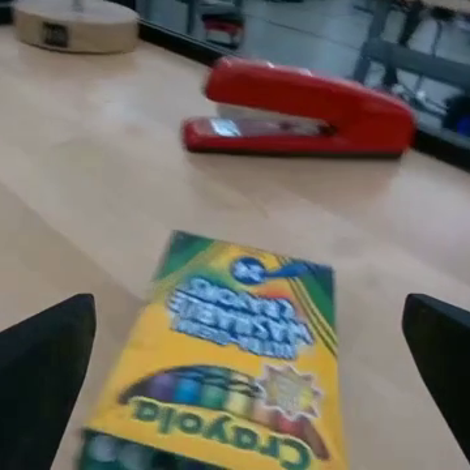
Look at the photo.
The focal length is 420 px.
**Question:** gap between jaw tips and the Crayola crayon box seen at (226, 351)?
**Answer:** 3.8 cm.

